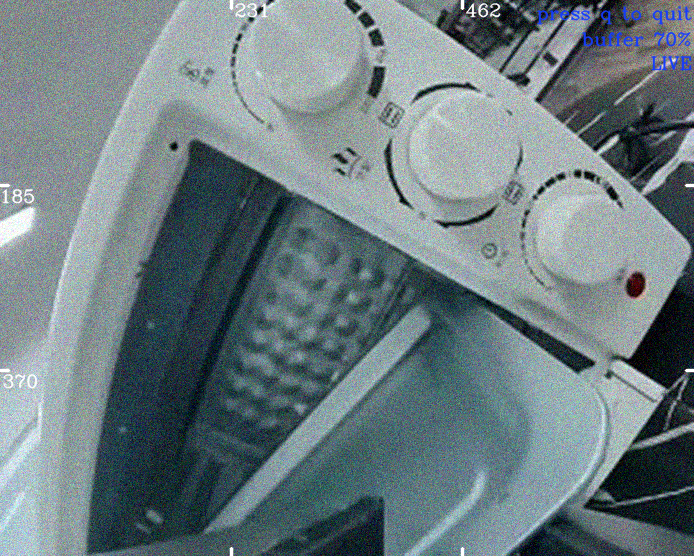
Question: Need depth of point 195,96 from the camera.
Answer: 130 millimetres

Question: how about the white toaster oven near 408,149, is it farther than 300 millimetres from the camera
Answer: No

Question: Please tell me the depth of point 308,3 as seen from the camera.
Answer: 111 millimetres

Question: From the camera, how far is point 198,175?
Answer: 164 millimetres

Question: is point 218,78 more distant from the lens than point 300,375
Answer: No

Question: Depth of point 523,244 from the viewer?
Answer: 141 millimetres

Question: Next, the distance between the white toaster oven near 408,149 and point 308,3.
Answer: 57 millimetres

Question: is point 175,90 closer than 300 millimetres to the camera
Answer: Yes

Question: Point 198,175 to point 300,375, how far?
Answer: 294 millimetres

